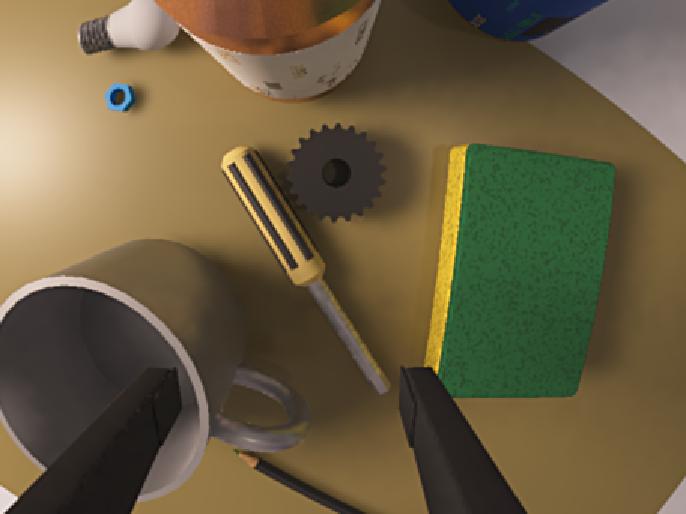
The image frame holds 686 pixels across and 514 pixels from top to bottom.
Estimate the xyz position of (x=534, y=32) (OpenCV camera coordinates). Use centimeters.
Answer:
(8.7, -9.8, 19.0)

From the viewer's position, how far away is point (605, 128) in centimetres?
22.1

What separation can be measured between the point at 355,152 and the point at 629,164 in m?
0.149

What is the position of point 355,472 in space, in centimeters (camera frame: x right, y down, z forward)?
(0.8, 11.9, 25.1)

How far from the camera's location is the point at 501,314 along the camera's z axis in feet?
0.663

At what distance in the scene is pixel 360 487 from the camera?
0.253m

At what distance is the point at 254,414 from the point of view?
0.242 meters

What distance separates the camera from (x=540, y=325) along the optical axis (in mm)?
204

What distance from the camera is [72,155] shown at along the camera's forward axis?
0.703ft

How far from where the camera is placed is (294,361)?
23.7 cm

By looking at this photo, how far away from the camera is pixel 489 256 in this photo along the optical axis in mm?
197
